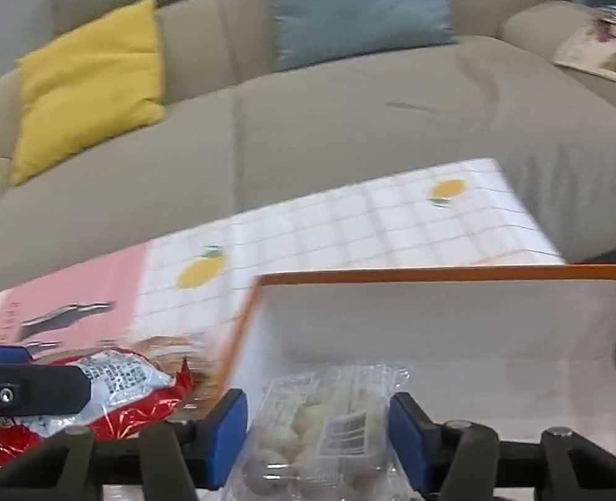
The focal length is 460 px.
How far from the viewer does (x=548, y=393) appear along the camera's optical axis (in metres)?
0.338

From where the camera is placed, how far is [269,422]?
0.444 feet

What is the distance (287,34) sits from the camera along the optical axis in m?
1.077

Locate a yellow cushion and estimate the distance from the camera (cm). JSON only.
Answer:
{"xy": [91, 79], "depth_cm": 102.9}

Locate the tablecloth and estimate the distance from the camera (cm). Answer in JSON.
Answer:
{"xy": [376, 221], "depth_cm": 57.4}

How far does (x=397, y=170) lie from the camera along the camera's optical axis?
669 mm

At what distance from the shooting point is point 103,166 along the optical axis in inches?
35.90

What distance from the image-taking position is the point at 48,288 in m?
0.645

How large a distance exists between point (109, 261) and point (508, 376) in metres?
0.563

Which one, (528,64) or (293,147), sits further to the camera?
(528,64)

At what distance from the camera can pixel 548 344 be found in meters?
0.342

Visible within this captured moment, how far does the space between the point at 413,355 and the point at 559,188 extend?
0.502m

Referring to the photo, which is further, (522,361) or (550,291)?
(522,361)

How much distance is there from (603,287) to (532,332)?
7.1cm

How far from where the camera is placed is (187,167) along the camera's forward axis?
82.1 centimetres

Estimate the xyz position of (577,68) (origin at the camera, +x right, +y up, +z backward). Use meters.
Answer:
(0.587, 0.417, -0.841)

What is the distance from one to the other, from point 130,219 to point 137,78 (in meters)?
0.491

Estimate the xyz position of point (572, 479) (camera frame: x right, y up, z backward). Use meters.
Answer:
(0.045, -0.038, -0.062)

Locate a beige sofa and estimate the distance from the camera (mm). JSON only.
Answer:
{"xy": [388, 122], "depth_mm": 754}

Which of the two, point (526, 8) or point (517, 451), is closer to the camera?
point (517, 451)
